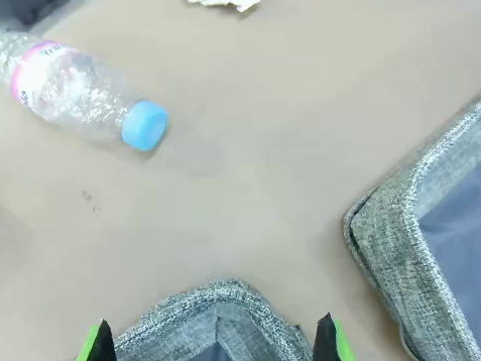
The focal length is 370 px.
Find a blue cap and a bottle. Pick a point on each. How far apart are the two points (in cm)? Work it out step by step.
Blue cap: at (145, 120), depth: about 22.3 cm
Bottle: at (63, 83), depth: about 22.8 cm
Difference across the image: about 6.9 cm
Depth difference = 22.8 - 22.3 = 0.5 cm
Total distance = sqrt(difference across the image^2 + depth difference^2) = sqrt(6.9^2 + 0.5^2) = 6.9 cm
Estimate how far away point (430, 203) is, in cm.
21.3
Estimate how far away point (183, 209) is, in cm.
24.9
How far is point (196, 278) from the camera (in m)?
0.243
